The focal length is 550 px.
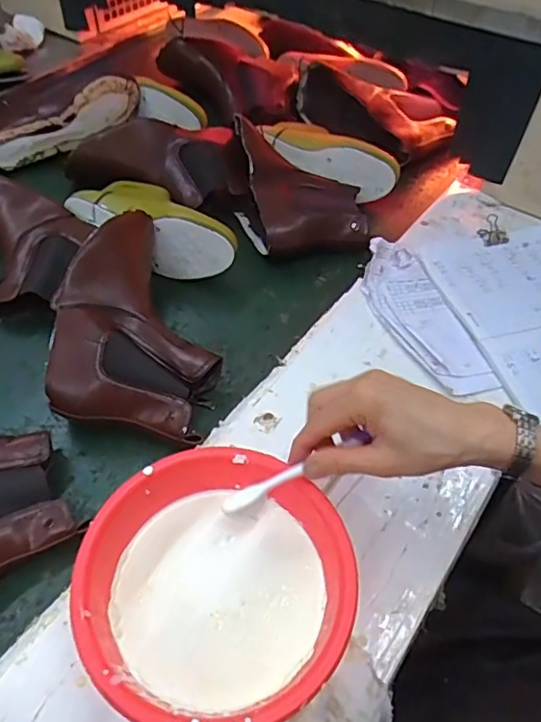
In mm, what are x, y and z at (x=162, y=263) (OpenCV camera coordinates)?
(-139, -126, 707)

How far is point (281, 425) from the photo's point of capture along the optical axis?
542 millimetres

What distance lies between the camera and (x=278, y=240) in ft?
2.34

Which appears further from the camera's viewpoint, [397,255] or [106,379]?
[397,255]

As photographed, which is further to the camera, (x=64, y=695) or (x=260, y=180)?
(x=260, y=180)

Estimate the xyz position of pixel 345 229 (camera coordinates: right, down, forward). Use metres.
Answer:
(0.098, -0.173, 0.724)

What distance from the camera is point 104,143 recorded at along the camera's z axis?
0.79m

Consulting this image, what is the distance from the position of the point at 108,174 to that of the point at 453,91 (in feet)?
1.95

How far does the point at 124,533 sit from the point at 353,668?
0.648 ft

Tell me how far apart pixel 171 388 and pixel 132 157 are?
425 millimetres

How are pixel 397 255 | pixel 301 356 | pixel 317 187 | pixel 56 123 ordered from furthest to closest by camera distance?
1. pixel 56 123
2. pixel 317 187
3. pixel 397 255
4. pixel 301 356

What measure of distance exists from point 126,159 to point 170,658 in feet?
2.19

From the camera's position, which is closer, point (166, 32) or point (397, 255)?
point (397, 255)

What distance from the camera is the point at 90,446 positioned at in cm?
56.3

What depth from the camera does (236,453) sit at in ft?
1.45

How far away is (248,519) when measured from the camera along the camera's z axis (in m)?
0.44

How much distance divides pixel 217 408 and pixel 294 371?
3.75 inches

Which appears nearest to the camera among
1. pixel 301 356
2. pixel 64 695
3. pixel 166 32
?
pixel 64 695

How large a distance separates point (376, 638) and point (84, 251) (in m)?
0.45

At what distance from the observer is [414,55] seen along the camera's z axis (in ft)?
2.67

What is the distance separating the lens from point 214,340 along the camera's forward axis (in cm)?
65.8

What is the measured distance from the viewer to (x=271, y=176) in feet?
2.44

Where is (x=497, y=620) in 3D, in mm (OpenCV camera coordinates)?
(201, 230, 487)
